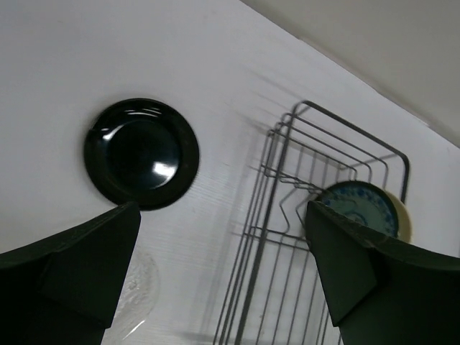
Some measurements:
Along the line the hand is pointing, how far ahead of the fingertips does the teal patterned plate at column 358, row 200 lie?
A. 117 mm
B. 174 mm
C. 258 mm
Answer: B. 174 mm
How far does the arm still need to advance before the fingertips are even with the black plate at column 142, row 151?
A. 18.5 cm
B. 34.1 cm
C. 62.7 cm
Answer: A. 18.5 cm
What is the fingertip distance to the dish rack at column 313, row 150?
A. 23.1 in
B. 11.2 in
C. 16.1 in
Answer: C. 16.1 in
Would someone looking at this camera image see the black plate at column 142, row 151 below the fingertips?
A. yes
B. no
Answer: B. no
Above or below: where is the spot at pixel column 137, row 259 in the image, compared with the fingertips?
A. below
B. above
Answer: A. below
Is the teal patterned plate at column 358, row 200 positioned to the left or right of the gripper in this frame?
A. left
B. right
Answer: B. right
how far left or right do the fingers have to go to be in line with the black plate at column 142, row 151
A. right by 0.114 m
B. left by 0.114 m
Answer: B. left by 0.114 m
